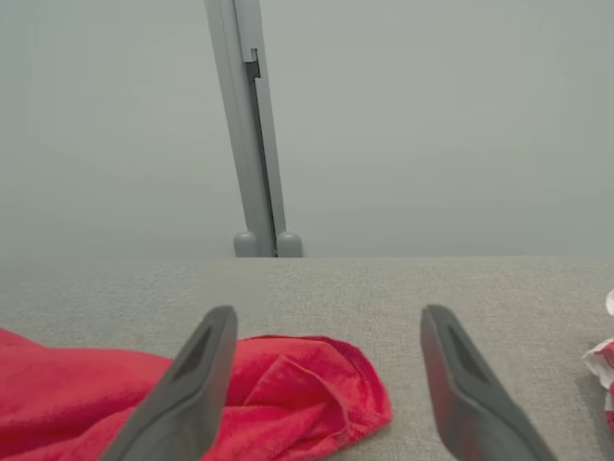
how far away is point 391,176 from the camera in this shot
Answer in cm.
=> 66.9 centimeters
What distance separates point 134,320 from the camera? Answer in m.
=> 0.321 meters
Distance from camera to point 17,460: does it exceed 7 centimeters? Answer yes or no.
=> yes
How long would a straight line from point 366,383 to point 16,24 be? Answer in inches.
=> 27.6 inches
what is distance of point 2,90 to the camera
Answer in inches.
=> 27.5 inches
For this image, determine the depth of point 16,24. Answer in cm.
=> 65.2 centimeters
